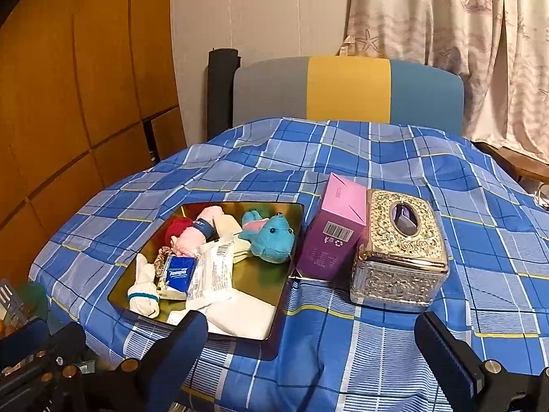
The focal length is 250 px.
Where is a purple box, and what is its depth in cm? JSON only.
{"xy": [336, 230], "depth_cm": 30.7}
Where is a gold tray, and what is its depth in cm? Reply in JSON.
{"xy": [257, 277], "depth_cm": 38.3}
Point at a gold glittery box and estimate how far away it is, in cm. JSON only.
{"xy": [401, 268], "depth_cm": 27.6}
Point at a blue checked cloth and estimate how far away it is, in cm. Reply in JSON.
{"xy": [513, 281], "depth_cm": 36.0}
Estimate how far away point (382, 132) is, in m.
0.925
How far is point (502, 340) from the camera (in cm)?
27.0
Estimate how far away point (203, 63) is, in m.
1.127
